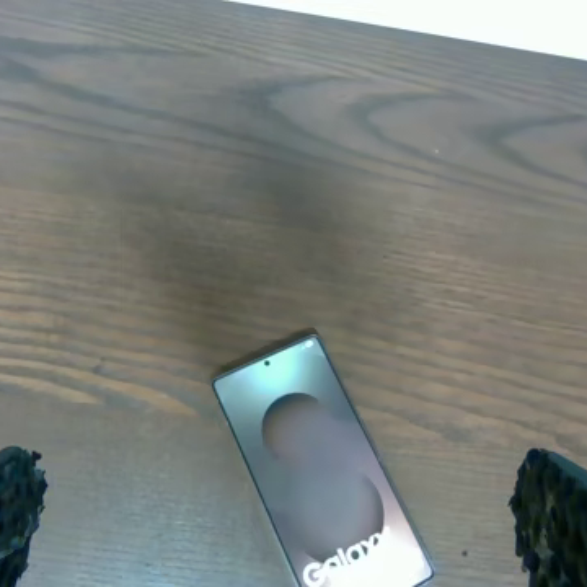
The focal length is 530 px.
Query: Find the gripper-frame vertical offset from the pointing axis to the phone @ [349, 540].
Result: 7.8 in down
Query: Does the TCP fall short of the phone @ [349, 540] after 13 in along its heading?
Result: no
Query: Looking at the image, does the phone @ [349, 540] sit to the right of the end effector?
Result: yes
